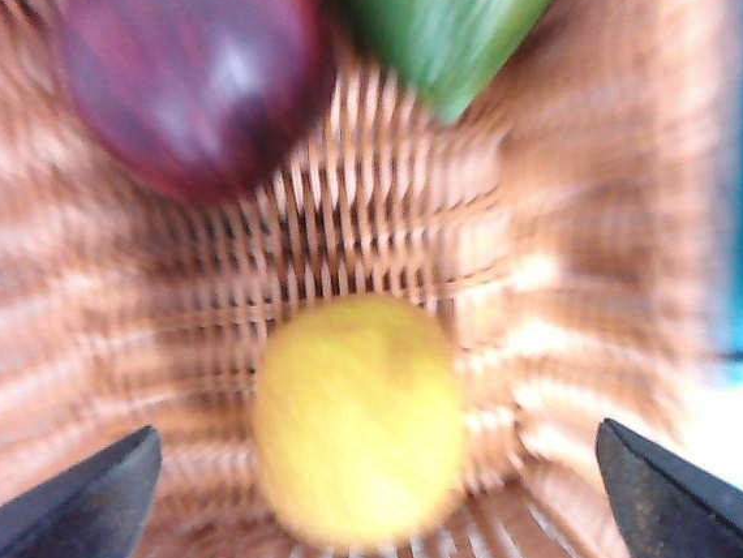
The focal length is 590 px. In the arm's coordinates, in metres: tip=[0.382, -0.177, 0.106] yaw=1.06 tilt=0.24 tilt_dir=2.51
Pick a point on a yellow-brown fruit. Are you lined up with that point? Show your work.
Yellow-brown fruit: at (360, 420)
Where the gripper would land: (383, 413)
Error right in the picture: about -0.005 m
Error up in the picture: about -0.002 m
Picture right, in the arm's axes = (cos(yaw), sin(yaw)) = (cos(1.06), sin(1.06)) = (0.489, 0.872)
Picture up, in the arm's axes = (-sin(yaw), cos(yaw)) = (-0.872, 0.489)
Move = error right * picture right + error up * picture up = -0.005 * (0.489, 0.872) + (-0.002) * (-0.872, 0.489) = (-0.001, -0.005) m
Target = tip + move = (0.382, -0.177) + (-0.001, -0.005) = (0.381, -0.182) m
Length of the move = sqrt((-0.001)^2 + (-0.005)^2) = 0.005 m
Lined up (within 0.02 m)? 0.005 < 0.02, so yes
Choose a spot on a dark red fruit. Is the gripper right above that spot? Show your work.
Dark red fruit: at (196, 81)
Where the gripper would land: (383, 413)
Error right in the picture: about -0.036 m
Error up in the picture: about 0.072 m
Picture right, in the arm's axes = (cos(yaw), sin(yaw)) = (cos(1.06), sin(1.06)) = (0.489, 0.872)
Picture up, in the arm's axes = (-sin(yaw), cos(yaw)) = (-0.872, 0.489)
Move = error right * picture right + error up * picture up = -0.036 * (0.489, 0.872) + 0.072 * (-0.872, 0.489) = (-0.080, 0.004) m
Target = tip + move = (0.382, -0.177) + (-0.080, 0.004) = (0.302, -0.173) m
Length of the move = sqrt((-0.080)^2 + 0.004^2) = 0.080 m
Lined up (within 0.02 m)? 0.080 >= 0.02, so no
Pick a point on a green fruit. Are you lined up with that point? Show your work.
Green fruit: at (443, 28)
Where the gripper would land: (383, 413)
Error right in the picture: about 0.013 m
Error up in the picture: about 0.084 m
Picture right, in the arm's axes = (cos(yaw), sin(yaw)) = (cos(1.06), sin(1.06)) = (0.489, 0.872)
Picture up, in the arm's axes = (-sin(yaw), cos(yaw)) = (-0.872, 0.489)
Move = error right * picture right + error up * picture up = 0.013 * (0.489, 0.872) + 0.084 * (-0.872, 0.489) = (-0.067, 0.052) m
Target = tip + move = (0.382, -0.177) + (-0.067, 0.052) = (0.315, -0.125) m
Length of the move = sqrt((-0.067)^2 + 0.052^2) = 0.085 m
Lined up (within 0.02 m)? 0.085 >= 0.02, so no
